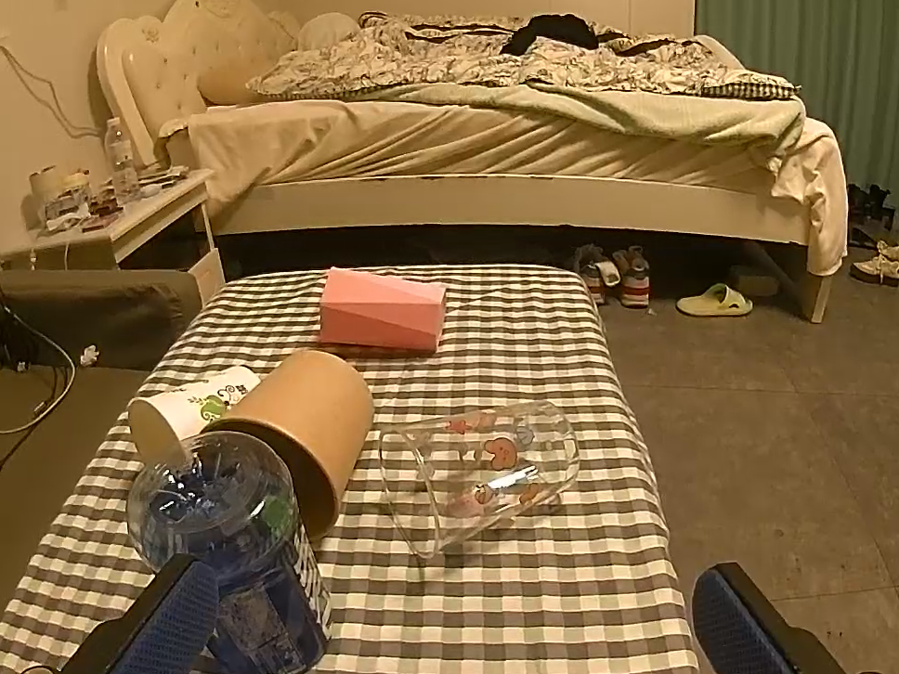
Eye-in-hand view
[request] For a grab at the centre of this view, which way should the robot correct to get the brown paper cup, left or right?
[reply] Left.
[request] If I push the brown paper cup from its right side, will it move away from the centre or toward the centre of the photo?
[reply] Away from the centre.
